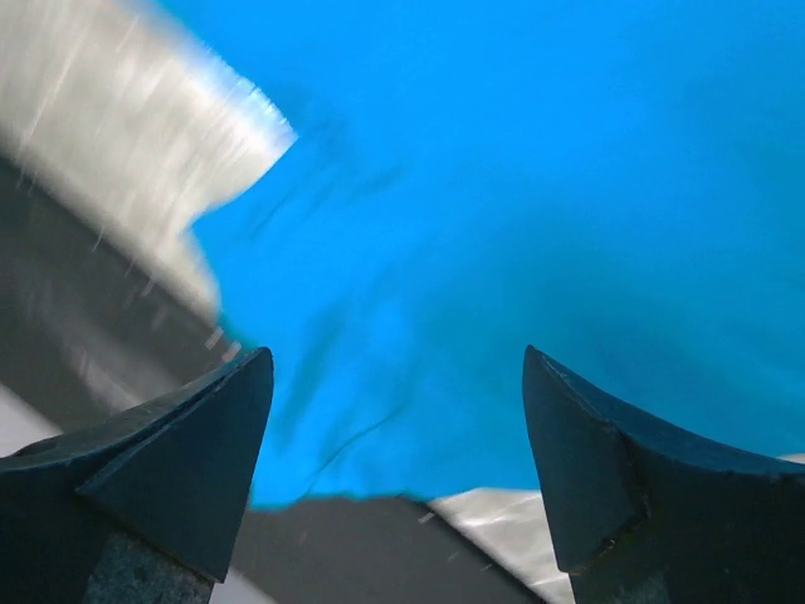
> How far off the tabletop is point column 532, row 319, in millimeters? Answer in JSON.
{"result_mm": 0}
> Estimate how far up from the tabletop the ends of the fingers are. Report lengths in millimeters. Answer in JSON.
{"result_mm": 75}
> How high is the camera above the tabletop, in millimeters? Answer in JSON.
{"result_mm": 210}
